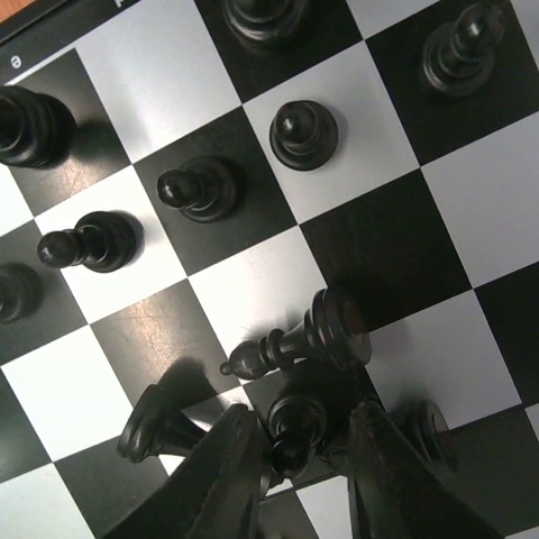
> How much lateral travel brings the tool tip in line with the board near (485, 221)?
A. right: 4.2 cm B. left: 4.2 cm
A
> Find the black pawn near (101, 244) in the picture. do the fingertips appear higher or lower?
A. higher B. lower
B
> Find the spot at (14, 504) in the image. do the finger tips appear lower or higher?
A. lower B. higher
B
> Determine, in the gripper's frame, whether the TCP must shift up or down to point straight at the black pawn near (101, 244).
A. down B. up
B
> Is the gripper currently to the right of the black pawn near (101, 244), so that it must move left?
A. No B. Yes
B
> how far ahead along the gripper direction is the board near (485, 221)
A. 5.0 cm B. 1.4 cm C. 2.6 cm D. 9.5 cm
C
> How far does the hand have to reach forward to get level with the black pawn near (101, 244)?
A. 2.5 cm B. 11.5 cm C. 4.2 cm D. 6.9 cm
A
